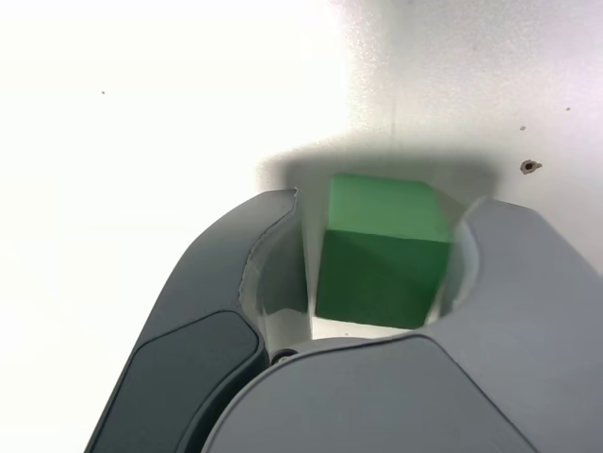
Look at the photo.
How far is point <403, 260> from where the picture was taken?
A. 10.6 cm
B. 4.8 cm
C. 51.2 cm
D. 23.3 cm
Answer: A
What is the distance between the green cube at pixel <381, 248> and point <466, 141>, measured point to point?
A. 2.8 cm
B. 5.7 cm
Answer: B
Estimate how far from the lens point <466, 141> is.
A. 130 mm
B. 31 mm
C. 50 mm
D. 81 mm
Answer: A
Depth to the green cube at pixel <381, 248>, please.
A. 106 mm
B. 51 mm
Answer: A
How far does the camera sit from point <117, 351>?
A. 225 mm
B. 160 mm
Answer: A
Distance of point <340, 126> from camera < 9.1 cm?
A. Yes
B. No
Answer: B
